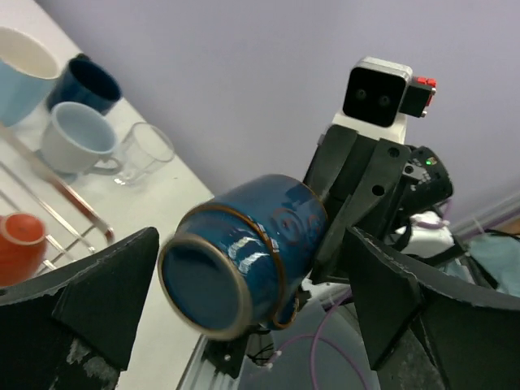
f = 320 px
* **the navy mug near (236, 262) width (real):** 6 cm
